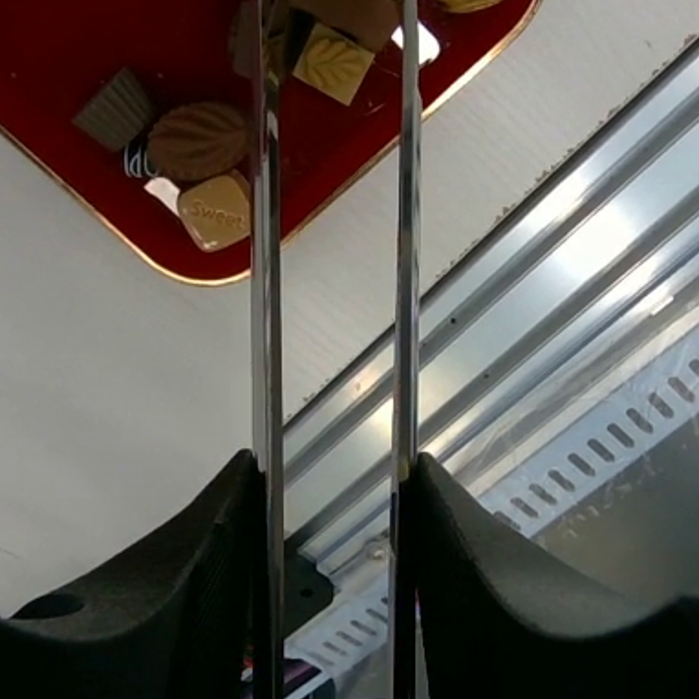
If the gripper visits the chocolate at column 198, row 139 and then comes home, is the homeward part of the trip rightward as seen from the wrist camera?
yes
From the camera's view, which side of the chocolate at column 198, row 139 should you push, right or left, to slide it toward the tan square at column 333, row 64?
left
